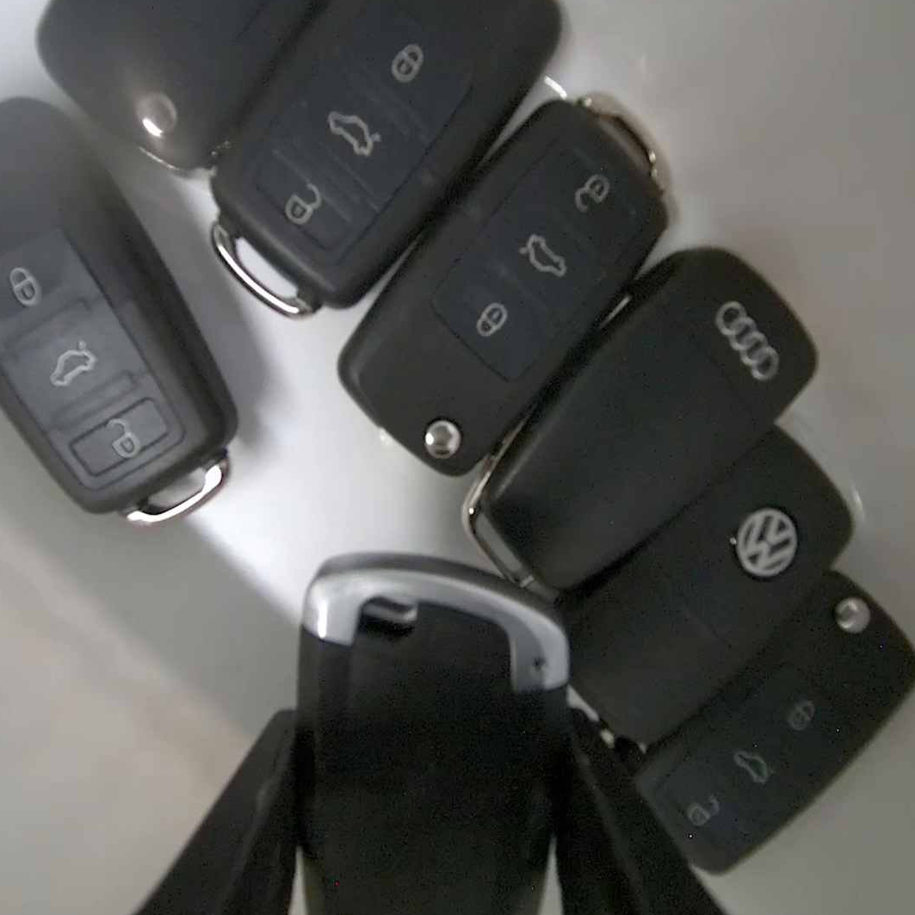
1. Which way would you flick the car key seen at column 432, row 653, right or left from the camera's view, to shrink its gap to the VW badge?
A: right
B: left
A
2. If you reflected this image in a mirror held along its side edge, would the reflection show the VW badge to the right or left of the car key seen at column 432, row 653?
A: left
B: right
A
